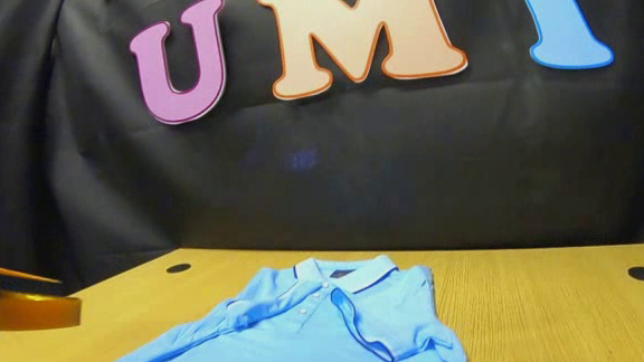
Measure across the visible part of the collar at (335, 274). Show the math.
Actual size ≈ 14.9 cm
Opposite edges: (297, 277), (389, 272)
Size in the image = √((389 - 297)² + (277 - 272)²) = 92 px
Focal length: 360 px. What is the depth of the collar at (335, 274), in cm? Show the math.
Distance from the camera = focal length × actual size / size in the image = 360 × 14.9 / 92 = 58.3 cm
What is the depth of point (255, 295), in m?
0.515
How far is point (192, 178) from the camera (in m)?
0.765
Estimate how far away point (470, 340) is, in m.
0.342
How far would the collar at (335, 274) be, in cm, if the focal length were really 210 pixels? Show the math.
Distance from the camera = focal length × actual size / size in the image = 210 × 14.9 / 92 = 34.0 cm
